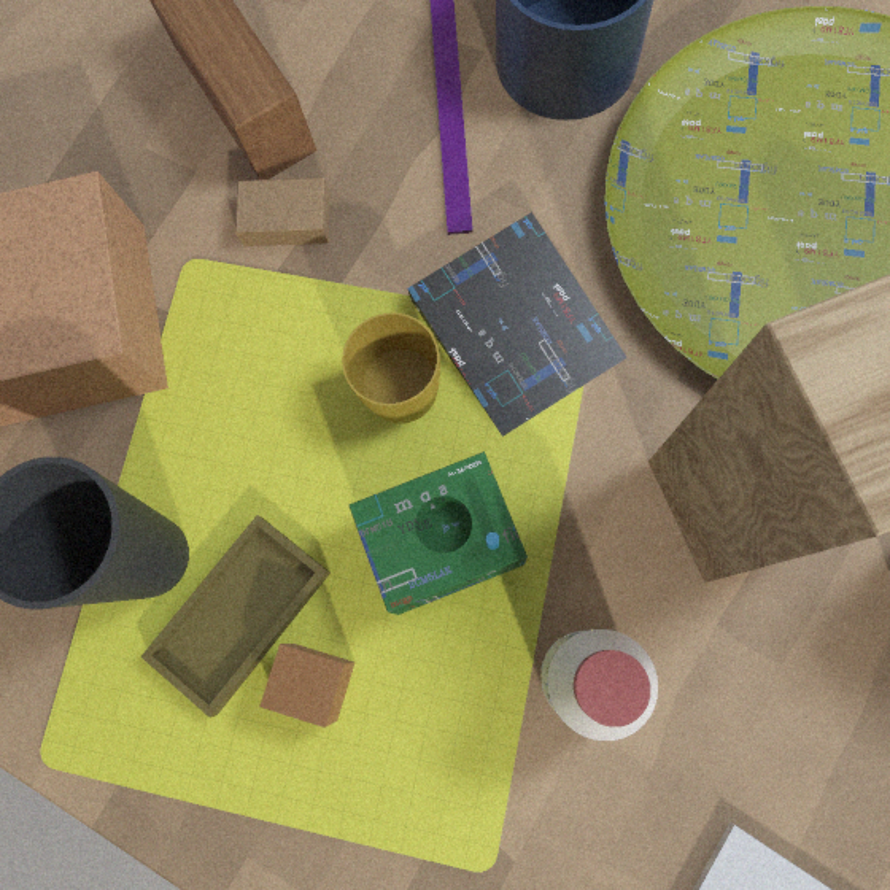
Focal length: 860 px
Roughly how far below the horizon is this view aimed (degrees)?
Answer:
77
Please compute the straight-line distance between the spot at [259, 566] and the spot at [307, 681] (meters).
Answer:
0.07
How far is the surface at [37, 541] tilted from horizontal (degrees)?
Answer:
85
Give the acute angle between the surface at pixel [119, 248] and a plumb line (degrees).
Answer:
0
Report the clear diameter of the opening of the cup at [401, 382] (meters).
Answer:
0.05
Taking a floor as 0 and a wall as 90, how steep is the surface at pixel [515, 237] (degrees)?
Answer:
9
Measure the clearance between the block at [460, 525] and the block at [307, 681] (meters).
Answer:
0.03
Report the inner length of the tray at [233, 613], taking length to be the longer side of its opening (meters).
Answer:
0.09
